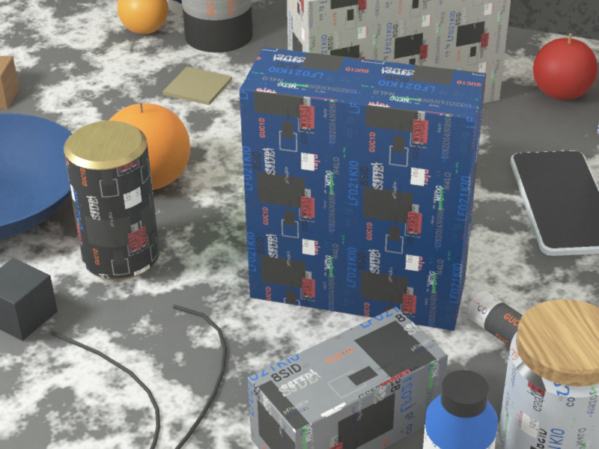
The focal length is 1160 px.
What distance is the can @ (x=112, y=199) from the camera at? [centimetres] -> The depth is 91.7 centimeters.
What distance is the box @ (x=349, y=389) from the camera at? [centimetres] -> The depth is 78.4 centimeters.
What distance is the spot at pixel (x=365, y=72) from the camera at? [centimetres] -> The depth is 84.4 centimeters.
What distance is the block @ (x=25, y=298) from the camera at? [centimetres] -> The depth is 90.2 centimeters.
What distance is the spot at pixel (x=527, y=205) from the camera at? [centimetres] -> The depth is 103.7 centimeters.
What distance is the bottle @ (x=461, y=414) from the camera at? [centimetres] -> The depth is 74.0 centimeters.
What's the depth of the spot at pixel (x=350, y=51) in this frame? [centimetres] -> The spot at pixel (x=350, y=51) sits about 108.7 centimeters away.
